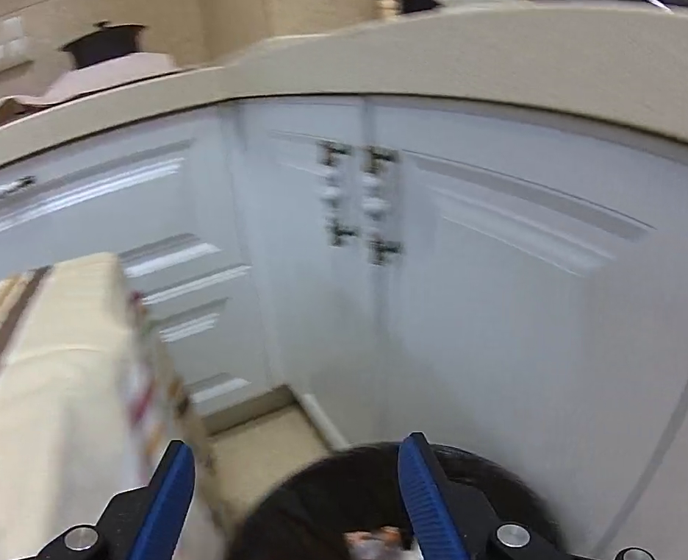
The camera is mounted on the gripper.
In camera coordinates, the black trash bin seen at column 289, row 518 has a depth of 0.345 m.
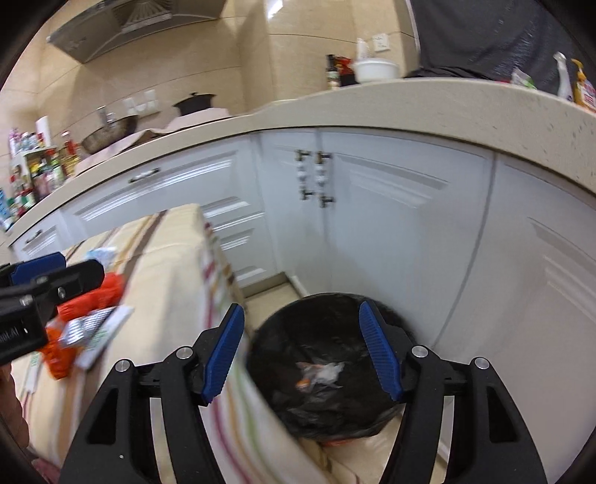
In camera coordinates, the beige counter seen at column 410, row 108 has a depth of 0.183 m.
